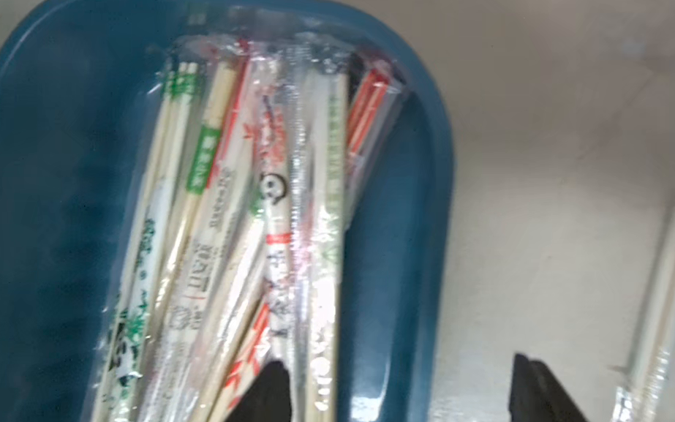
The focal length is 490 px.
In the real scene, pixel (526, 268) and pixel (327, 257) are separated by 8.4 cm, point to point.
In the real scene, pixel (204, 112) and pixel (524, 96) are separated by 13.9 cm, point to point.
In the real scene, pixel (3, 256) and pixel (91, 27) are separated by 8.5 cm, point to point.
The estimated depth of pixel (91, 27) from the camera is 19.4 cm.
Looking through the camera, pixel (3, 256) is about 20.6 cm away.
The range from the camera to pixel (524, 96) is 20.0 cm.
